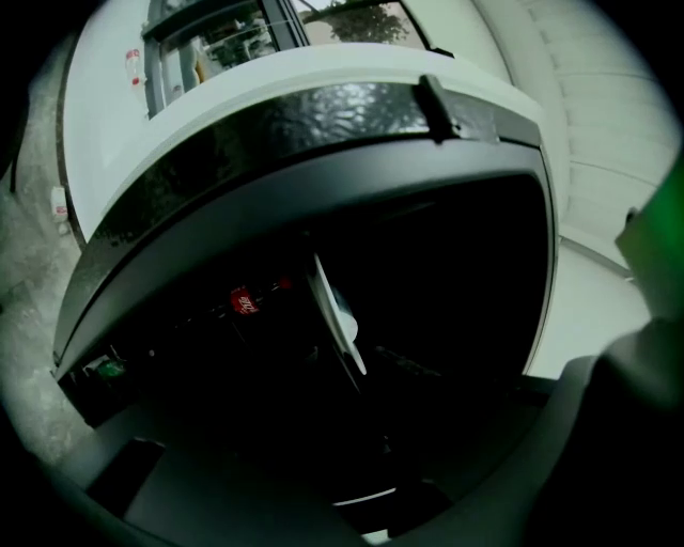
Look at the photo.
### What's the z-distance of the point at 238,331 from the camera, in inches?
Roughly 10.7 inches

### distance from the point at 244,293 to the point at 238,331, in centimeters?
Roughly 12.6 centimeters

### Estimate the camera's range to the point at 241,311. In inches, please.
Roughly 8.3 inches

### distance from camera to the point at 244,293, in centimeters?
Roughly 20.5 centimeters

